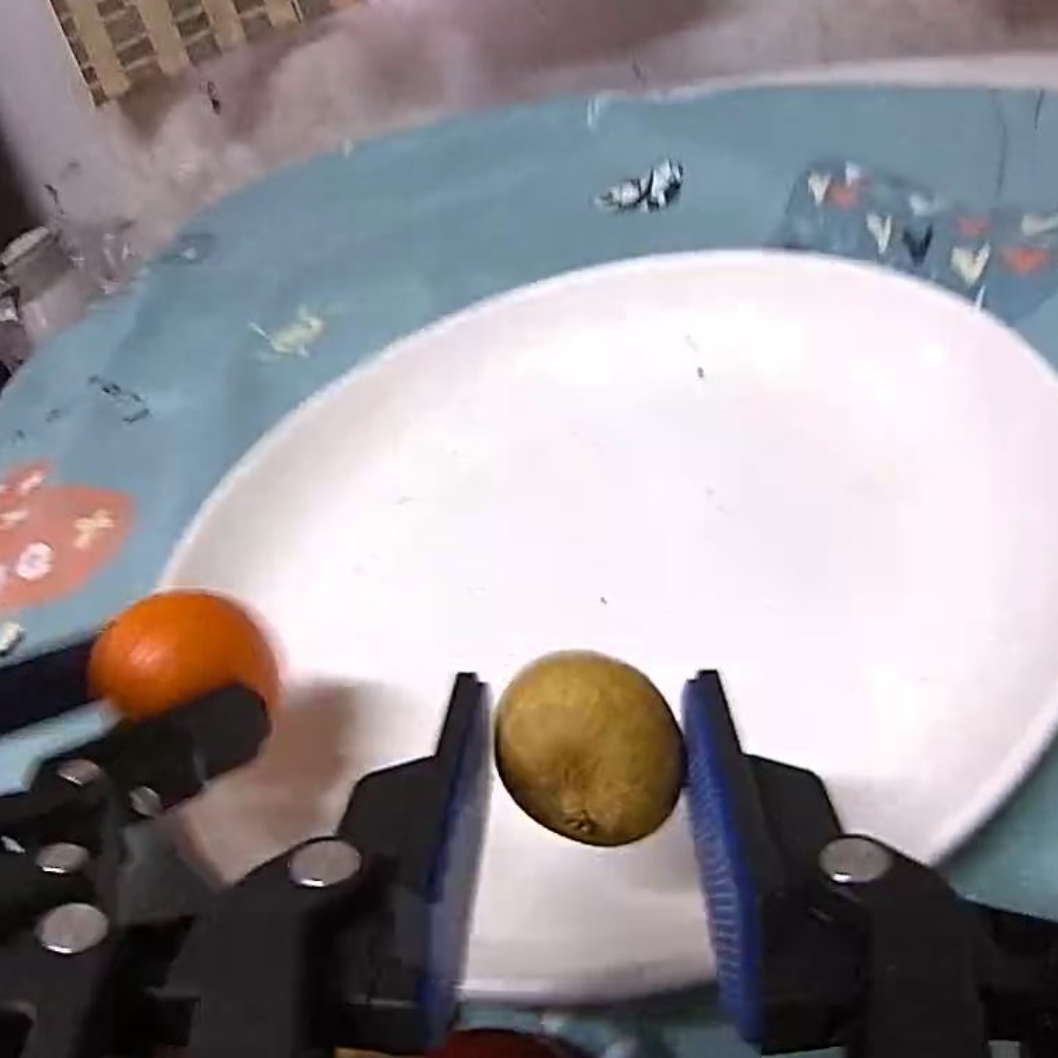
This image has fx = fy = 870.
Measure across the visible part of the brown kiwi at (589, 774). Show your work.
Physical size: about 2.8 cm
Edges: (583, 651), (594, 848)
Apparent size = sqrt((594 - 583)^2 + (848 - 651)^2) = 197 px
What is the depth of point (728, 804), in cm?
8.9
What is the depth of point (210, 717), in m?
0.157
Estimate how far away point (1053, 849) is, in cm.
14.5
